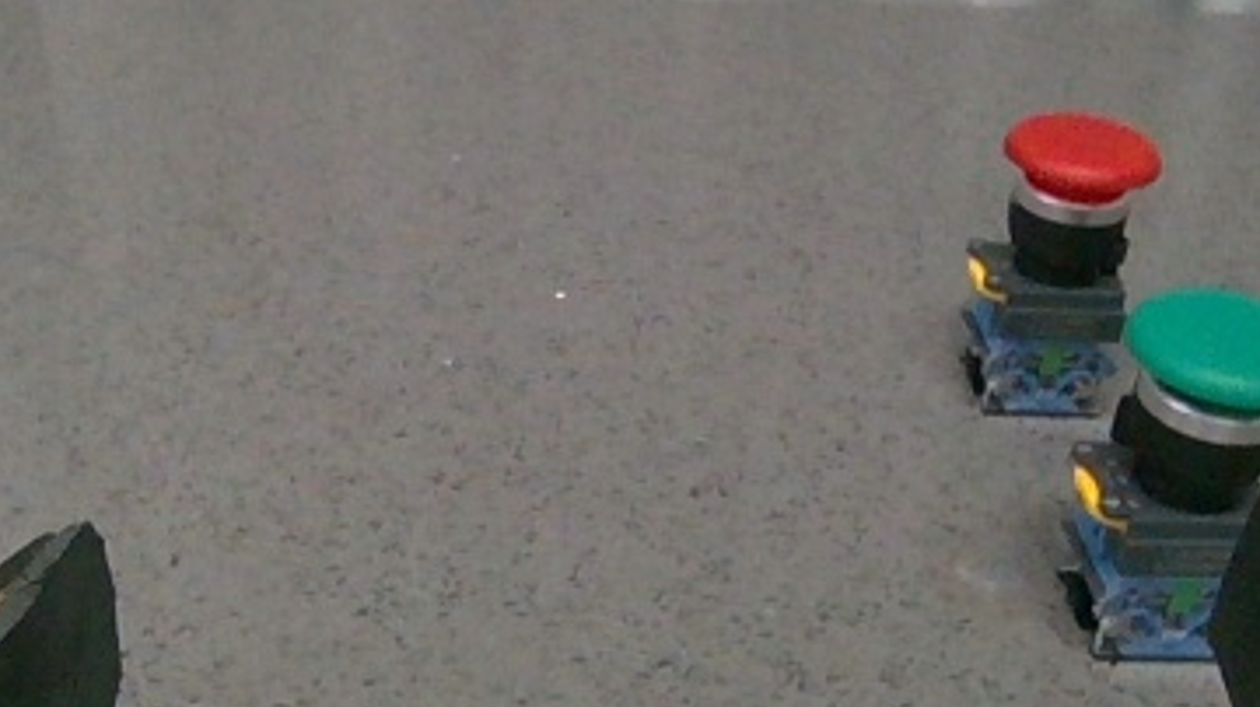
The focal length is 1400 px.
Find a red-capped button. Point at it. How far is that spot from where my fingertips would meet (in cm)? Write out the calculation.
Where the fingertips would meet: pixel (658, 519), depth ~ 10.2 cm
Red-capped button: pixel (1083, 159), depth ~ 35.1 cm
Forward = object depth - fingertip depth = 35.1 - 10.2 = 24.9 cm
Right of the fingertips ~ 13.2 cm
Down from the fingertips ~ -4.5 cm
Distance = sqrt(forward**2 + right**2 + down**2) = sqrt(24.9**2 + 13.2**2 + (-4.5)**2) = 28.5 cm
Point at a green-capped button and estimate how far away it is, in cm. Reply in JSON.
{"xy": [1230, 351], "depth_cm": 27.1}
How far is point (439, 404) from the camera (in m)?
0.382
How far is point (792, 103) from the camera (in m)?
0.575
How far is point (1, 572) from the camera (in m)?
0.090
